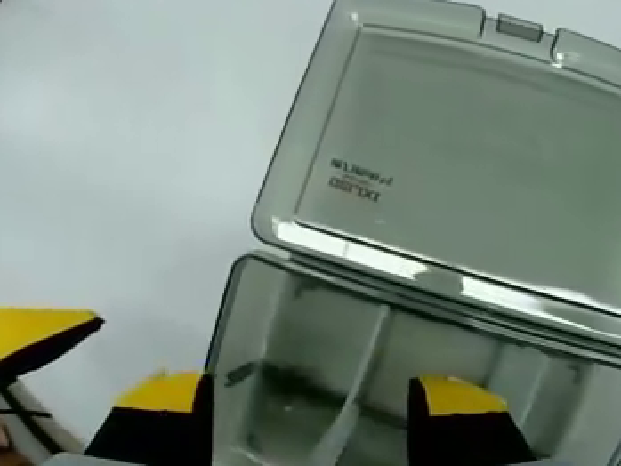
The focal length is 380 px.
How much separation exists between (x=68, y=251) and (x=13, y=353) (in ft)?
0.501

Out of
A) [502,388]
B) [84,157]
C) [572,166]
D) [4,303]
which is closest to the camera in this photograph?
[572,166]

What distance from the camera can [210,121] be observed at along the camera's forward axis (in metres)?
0.193

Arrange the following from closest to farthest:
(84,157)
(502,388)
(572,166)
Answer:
(572,166) < (502,388) < (84,157)

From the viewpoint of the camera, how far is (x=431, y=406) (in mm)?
89

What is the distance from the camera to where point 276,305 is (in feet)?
0.562

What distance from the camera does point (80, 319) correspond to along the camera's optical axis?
110 millimetres

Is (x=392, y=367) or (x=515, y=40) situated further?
(x=392, y=367)

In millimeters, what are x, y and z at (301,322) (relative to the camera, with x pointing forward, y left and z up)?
(166, 4, -40)

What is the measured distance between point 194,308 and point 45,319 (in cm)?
8.9

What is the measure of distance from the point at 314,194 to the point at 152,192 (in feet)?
0.363

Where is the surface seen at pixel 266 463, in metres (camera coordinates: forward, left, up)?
(0.166, 0.023, -0.118)

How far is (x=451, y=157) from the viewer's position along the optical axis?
5.07 inches

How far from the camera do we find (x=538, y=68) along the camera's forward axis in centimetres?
12.1

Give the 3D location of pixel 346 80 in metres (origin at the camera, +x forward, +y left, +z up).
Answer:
(0.143, -0.014, 0.061)

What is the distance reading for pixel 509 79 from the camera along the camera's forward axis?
12.5 cm

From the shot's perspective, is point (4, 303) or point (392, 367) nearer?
point (392, 367)

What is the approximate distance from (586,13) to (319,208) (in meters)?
0.176

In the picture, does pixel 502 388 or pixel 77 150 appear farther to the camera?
pixel 77 150

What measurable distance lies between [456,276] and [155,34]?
236mm

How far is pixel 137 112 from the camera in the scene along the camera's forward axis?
0.697 feet

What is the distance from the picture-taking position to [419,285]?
11.8 centimetres

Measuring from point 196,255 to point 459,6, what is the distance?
17.1 centimetres
